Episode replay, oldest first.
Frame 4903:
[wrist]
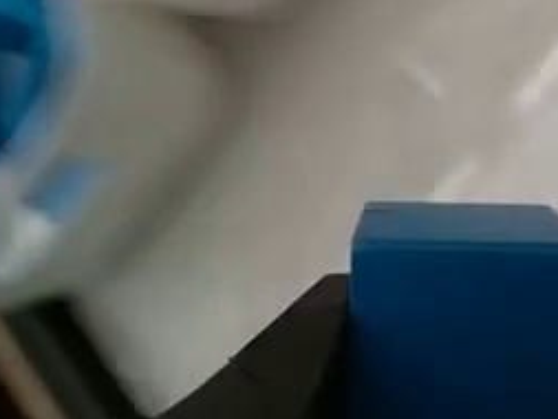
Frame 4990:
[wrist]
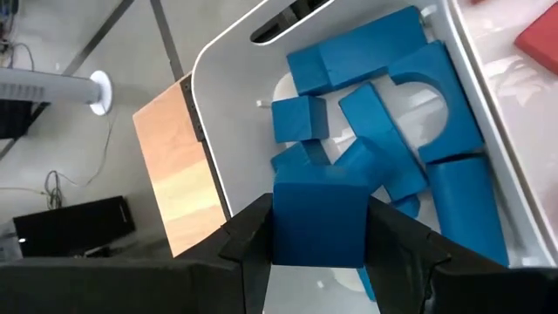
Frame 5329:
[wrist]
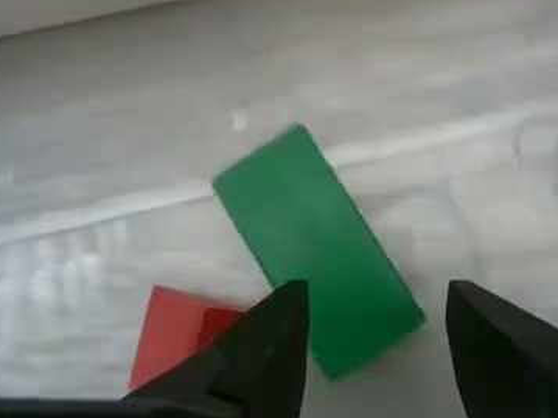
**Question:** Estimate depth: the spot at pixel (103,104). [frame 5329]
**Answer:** 6.1 inches

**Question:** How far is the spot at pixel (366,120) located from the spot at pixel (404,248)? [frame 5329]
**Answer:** 1.5 inches

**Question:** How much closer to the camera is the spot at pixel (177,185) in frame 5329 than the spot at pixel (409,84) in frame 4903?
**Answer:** 3.3 inches

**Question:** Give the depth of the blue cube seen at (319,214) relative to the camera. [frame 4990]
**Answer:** 3.6 inches

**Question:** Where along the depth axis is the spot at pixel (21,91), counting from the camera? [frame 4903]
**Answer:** 11.7 inches

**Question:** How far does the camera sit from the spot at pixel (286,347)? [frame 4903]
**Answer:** 3.2 inches

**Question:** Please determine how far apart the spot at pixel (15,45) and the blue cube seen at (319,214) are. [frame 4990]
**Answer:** 141.5 inches

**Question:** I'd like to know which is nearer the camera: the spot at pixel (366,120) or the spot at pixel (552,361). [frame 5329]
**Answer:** the spot at pixel (552,361)

